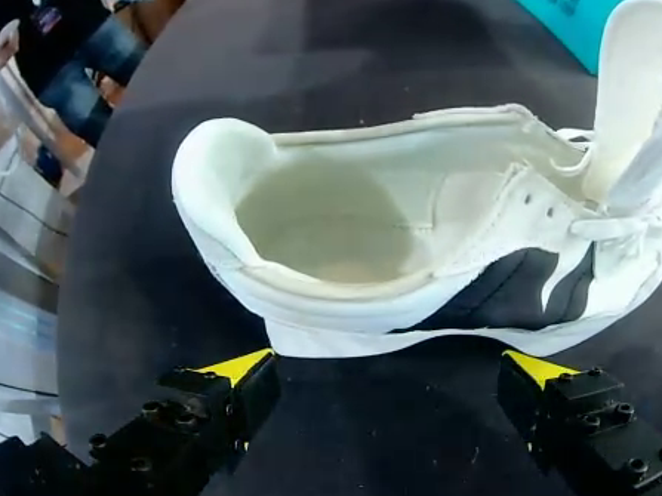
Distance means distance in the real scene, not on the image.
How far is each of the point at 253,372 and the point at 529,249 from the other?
101mm

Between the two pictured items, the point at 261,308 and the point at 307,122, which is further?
the point at 307,122

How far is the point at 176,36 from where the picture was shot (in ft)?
1.321

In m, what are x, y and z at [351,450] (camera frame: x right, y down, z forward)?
(0.007, 0.117, 0.153)

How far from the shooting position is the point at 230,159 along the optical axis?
10.3cm

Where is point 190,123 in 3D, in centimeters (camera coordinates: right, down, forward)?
(-15.1, -12.5, 28.2)

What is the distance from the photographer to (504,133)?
9.2cm

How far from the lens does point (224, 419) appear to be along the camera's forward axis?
0.242ft

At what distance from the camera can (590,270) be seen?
105mm

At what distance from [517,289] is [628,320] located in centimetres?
15.5

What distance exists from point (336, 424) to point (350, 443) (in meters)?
0.014

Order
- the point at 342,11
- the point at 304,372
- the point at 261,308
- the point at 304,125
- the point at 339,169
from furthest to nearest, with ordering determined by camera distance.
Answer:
the point at 342,11
the point at 304,125
the point at 304,372
the point at 339,169
the point at 261,308

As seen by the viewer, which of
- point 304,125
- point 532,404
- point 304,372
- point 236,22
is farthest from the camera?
point 236,22

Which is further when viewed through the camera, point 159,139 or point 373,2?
point 373,2

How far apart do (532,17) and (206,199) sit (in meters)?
0.531

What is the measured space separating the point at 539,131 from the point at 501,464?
0.594 feet

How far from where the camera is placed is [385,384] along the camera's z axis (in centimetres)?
16.6

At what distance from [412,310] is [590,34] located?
42.0 cm

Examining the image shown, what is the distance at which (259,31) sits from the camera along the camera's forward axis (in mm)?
345

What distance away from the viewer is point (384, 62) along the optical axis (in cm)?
27.6

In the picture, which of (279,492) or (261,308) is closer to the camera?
(261,308)

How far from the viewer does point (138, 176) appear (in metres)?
0.265

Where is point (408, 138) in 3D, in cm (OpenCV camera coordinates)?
(2.9, -4.4, 11.5)
